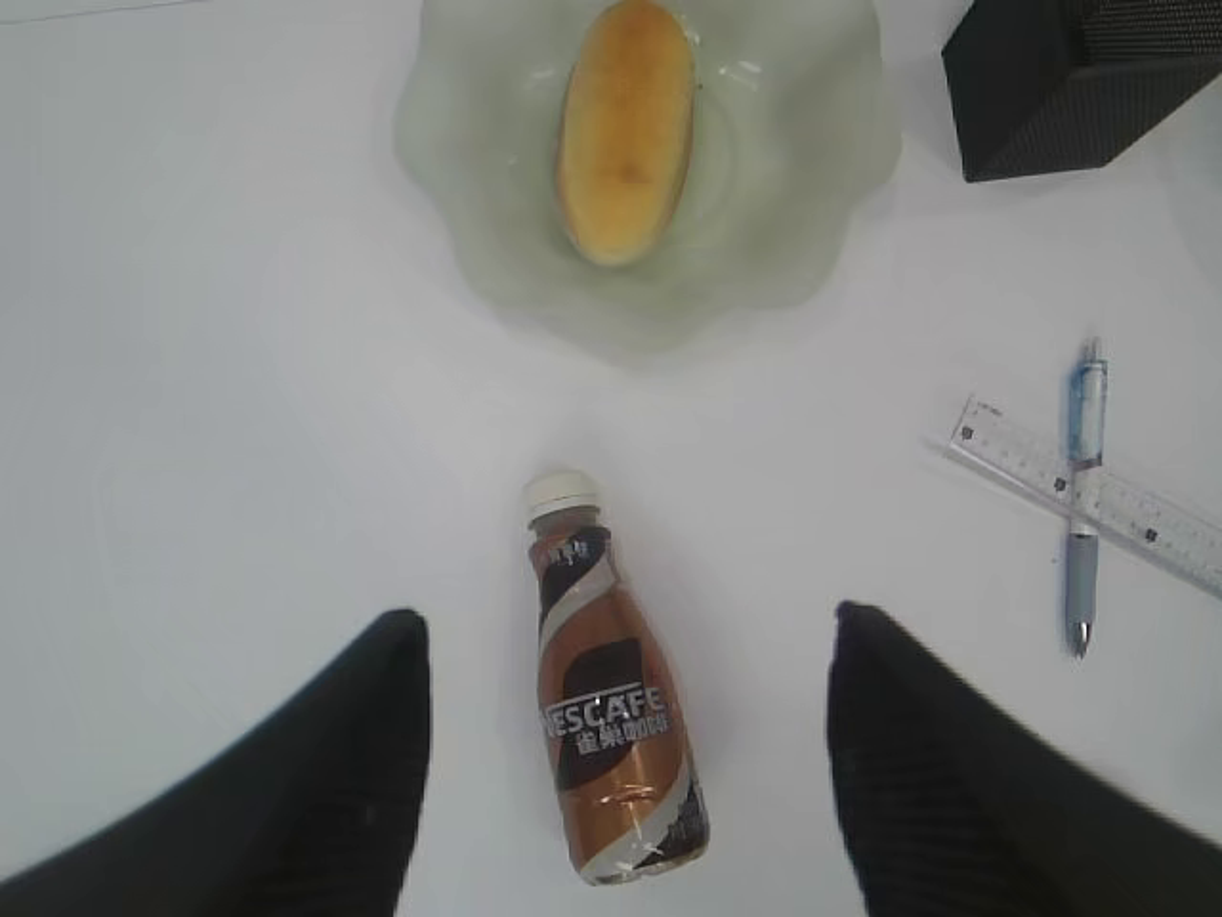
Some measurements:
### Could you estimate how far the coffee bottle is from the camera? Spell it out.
thirty-seven centimetres

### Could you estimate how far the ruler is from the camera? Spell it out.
forty-four centimetres

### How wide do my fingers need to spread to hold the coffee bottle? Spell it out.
six centimetres

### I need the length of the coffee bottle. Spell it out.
sixteen centimetres

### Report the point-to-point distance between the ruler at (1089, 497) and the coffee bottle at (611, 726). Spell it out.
twenty-five centimetres

